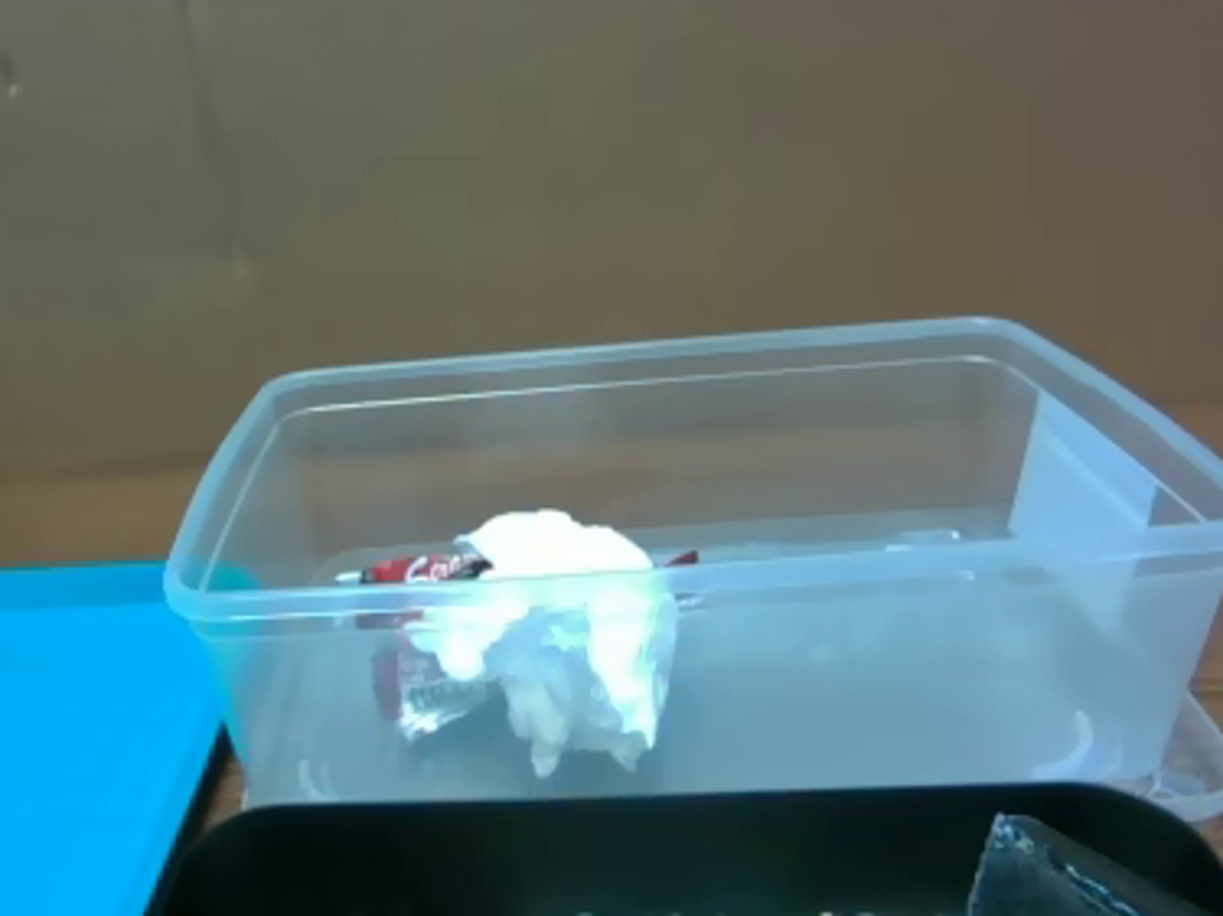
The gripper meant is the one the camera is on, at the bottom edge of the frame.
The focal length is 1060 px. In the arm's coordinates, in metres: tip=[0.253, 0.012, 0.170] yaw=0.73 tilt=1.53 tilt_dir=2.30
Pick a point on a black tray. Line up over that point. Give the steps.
Black tray: at (754, 858)
Spot straight below the gripper: below the picture
Error right in the picture ≈ 0.067 m
Error up in the picture ≈ 0.150 m
Picture right, in the arm's axes = (cos(yaw), sin(yaw)) = (cos(0.73), sin(0.73)) = (0.745, 0.667)
Picture up, in the arm's axes = (-sin(yaw), cos(yaw)) = (-0.667, 0.745)
Move = error right × picture right + error up × picture up = 0.067 × (0.745, 0.667) + 0.150 × (-0.667, 0.745) = (-0.050, 0.156) m
New position = tip + move = (0.253, 0.012) + (-0.050, 0.156) = (0.203, 0.168) m
Length of the move = √((-0.050)² + 0.156²) = 0.164 m
Lined up already (within 0.02 m)? 0.164 ≥ 0.02, so no
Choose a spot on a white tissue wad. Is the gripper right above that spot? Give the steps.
White tissue wad: at (569, 640)
Spot straight below the gripper: below the picture
Error right in the picture ≈ 0.020 m
Error up in the picture ≈ 0.177 m
Picture right, in the arm's axes = (cos(yaw), sin(yaw)) = (cos(0.73), sin(0.73)) = (0.745, 0.667)
Picture up, in the arm's axes = (-sin(yaw), cos(yaw)) = (-0.667, 0.745)
Move = error right × picture right + error up × picture up = 0.020 × (0.745, 0.667) + 0.177 × (-0.667, 0.745) = (-0.103, 0.145) m
New position = tip + move = (0.253, 0.012) + (-0.103, 0.145) = (0.150, 0.157) m
Length of the move = √((-0.103)² + 0.145²) = 0.178 m
Lined up (within 0.02 m)? 0.178 ≥ 0.02, so no
